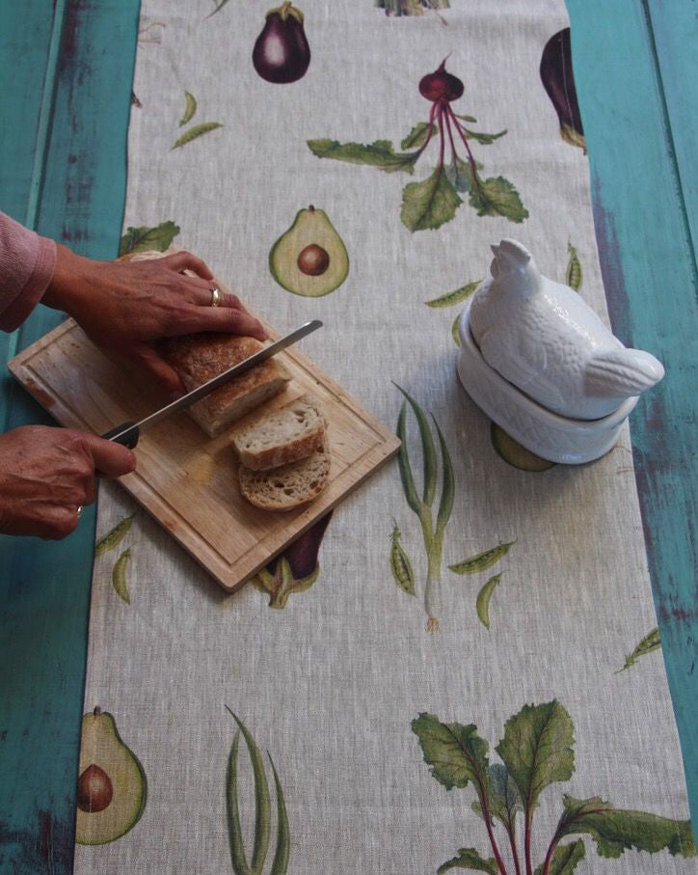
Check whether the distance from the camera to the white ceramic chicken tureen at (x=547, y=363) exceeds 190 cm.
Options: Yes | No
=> No
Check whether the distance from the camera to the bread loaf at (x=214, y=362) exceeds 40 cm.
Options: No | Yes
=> Yes
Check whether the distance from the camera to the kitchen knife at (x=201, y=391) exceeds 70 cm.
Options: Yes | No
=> Yes
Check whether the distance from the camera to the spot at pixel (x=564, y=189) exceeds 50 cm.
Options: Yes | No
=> Yes
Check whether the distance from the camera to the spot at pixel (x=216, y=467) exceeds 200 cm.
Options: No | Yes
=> No
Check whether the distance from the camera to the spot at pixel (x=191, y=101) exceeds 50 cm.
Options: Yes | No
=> Yes
